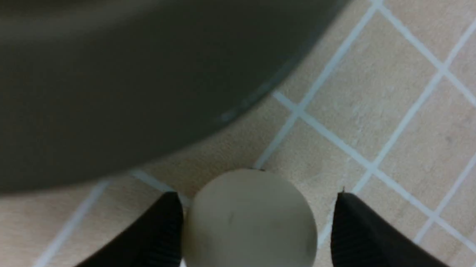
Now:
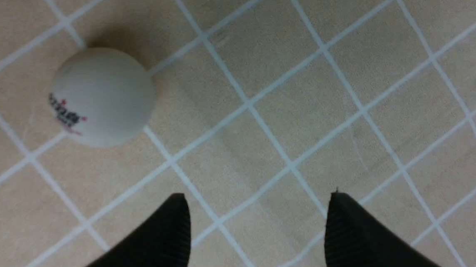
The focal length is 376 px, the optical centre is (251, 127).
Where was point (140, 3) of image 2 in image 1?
out of view
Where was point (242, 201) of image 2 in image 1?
out of view
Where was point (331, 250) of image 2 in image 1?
on the gripper
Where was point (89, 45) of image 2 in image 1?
out of view
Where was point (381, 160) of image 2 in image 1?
out of view
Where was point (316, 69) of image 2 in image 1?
out of view
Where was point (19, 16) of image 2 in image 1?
out of view
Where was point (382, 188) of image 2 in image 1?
out of view
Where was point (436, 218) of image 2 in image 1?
out of view
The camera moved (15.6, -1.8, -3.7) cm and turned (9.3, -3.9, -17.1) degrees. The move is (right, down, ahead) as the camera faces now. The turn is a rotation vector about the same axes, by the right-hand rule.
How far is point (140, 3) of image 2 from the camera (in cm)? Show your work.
In image 1: out of view, so can't triangulate
Estimated depth ~ 17.0 cm
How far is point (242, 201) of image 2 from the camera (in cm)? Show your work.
In image 1: out of view, so can't triangulate
Estimated depth ~ 18.5 cm
